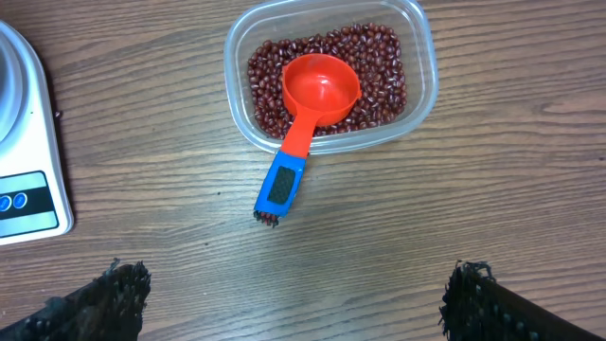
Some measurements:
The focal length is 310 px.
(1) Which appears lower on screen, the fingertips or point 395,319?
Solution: point 395,319
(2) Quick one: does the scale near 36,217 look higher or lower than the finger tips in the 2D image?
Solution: higher
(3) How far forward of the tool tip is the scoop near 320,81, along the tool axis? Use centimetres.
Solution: 21.3 centimetres
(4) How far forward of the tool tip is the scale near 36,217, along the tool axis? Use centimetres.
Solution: 16.6 centimetres
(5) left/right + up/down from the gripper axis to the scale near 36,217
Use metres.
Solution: left 0.248 metres, down 0.088 metres
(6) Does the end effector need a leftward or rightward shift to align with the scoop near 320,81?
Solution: right
